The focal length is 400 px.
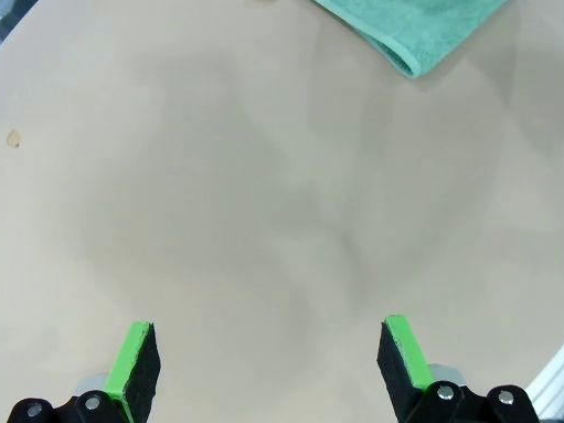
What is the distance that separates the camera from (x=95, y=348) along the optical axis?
30.3cm

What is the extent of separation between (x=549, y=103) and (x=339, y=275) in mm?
245

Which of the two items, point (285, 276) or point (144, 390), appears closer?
point (144, 390)

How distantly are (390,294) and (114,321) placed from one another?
8.79 inches

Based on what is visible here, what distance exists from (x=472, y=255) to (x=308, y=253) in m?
0.133

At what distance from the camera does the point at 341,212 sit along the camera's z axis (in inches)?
11.78

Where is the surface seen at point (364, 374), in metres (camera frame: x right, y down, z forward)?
(0.066, 0.129, 0.296)

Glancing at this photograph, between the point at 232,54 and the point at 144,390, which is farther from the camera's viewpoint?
the point at 232,54

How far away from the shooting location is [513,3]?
0.978 ft

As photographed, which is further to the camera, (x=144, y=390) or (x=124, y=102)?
(x=124, y=102)

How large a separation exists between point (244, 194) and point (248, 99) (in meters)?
0.074

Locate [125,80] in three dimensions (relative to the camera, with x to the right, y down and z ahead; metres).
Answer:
(-0.131, -0.111, 0.307)

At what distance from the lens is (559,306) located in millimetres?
291

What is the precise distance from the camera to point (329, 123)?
301mm

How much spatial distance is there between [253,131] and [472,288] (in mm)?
214

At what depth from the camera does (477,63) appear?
0.298 m

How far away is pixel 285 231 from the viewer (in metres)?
0.300

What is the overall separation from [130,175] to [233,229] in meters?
0.095

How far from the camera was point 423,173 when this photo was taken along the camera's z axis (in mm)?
298

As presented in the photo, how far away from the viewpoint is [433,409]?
3.39 inches

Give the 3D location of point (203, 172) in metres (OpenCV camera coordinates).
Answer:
(-0.060, -0.030, 0.303)
